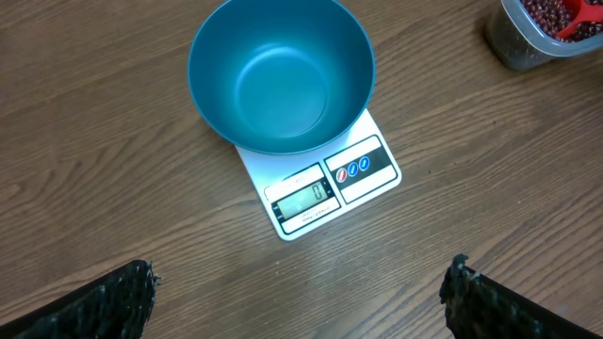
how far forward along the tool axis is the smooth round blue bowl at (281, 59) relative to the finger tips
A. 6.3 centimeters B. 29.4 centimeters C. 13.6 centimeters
B
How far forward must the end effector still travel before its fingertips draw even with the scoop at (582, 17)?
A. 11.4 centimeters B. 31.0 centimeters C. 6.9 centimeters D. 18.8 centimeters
B
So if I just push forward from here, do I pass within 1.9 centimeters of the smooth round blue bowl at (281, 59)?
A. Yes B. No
B
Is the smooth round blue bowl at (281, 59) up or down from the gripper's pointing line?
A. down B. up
B
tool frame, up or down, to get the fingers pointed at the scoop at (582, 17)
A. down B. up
B
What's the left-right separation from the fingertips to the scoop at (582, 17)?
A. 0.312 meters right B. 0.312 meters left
A
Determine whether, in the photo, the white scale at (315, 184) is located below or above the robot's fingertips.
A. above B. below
A
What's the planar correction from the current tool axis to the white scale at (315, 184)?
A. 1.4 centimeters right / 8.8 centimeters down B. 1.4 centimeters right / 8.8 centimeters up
A
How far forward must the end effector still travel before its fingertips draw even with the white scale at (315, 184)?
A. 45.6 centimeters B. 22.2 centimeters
B
